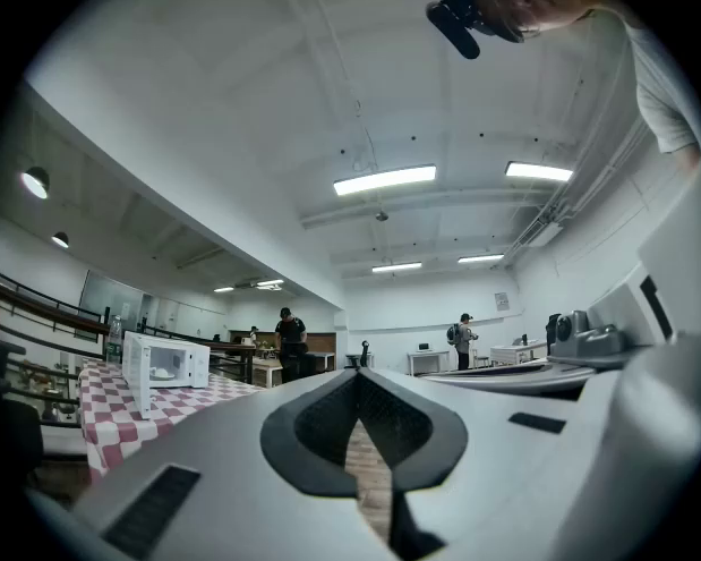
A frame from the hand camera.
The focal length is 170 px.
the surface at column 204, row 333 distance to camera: 4.52 m
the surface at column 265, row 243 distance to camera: 2.41 m
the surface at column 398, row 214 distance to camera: 3.28 m
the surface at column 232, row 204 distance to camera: 1.82 m
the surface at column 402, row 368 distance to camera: 4.53 m
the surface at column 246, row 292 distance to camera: 5.72 m
